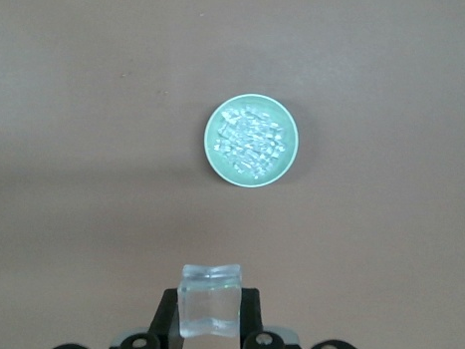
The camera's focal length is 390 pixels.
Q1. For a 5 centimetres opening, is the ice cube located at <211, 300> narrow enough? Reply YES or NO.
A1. YES

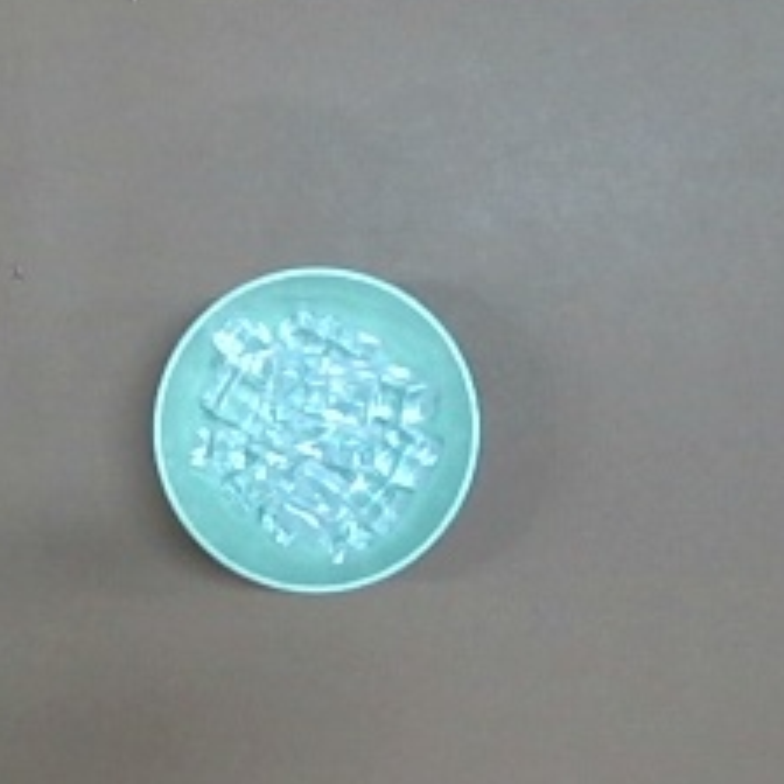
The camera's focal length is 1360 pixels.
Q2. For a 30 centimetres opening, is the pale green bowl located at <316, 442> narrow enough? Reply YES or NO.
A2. YES

